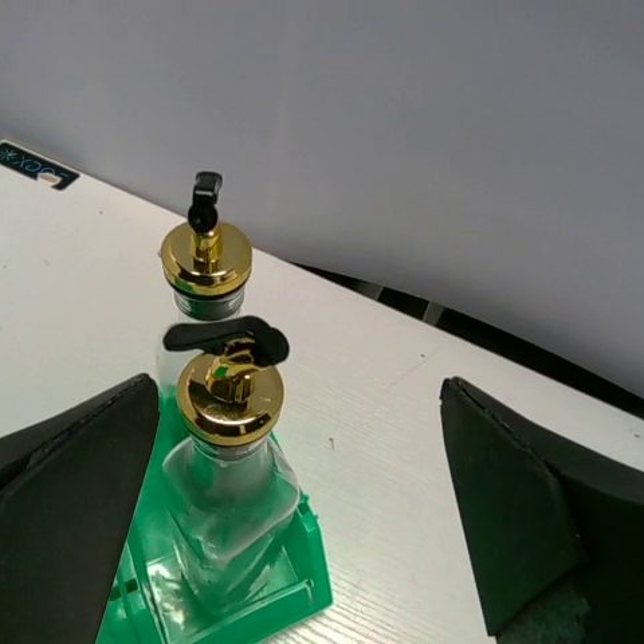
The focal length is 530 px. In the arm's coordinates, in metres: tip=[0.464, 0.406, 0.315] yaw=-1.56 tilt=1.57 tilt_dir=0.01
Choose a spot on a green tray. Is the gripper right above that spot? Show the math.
Green tray: pixel (152, 609)
Where the gripper would land: (260, 591)
Gap right in the picture ≈ -0.063 m
Gap up in the picture ≈ -0.018 m
Picture right, in the arm's axes = (cos(yaw), sin(yaw)) = (cos(-1.56), sin(-1.56)) = (0.011, -1.000)
Picture up, in the arm's axes = (-sin(yaw), cos(yaw)) = (1.000, 0.011)
Move = gap right * picture right + gap up * picture up = -0.063 * (0.011, -1.000) + (-0.018) * (1.000, 0.011) = (-0.019, 0.063) m
New position = tip + move = (0.464, 0.406) + (-0.019, 0.063) = (0.445, 0.469) m
Length of the move = sqrt((-0.019)^2 + 0.063^2) = 0.066 m
Lined up (within 0.02 m)? 0.066 >= 0.02, so no
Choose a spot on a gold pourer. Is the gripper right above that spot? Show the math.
Gold pourer: pixel (230, 385)
Where the gripper would land: (260, 591)
Gap right in the picture ≈ -0.022 m
Gap up in the picture ≈ 0.017 m
Picture right, in the arm's axes = (cos(yaw), sin(yaw)) = (cos(-1.56), sin(-1.56)) = (0.011, -1.000)
Picture up, in the arm's axes = (-sin(yaw), cos(yaw)) = (1.000, 0.011)
Move = gap right * picture right + gap up * picture up = -0.022 * (0.011, -1.000) + 0.017 * (1.000, 0.011) = (0.017, 0.022) m
New position = tip + move = (0.464, 0.406) + (0.017, 0.022) = (0.481, 0.428) m
Length of the move = sqrt(0.017^2 + 0.022^2) = 0.028 m
Lined up (within 0.02 m)? 0.028 >= 0.02, so no
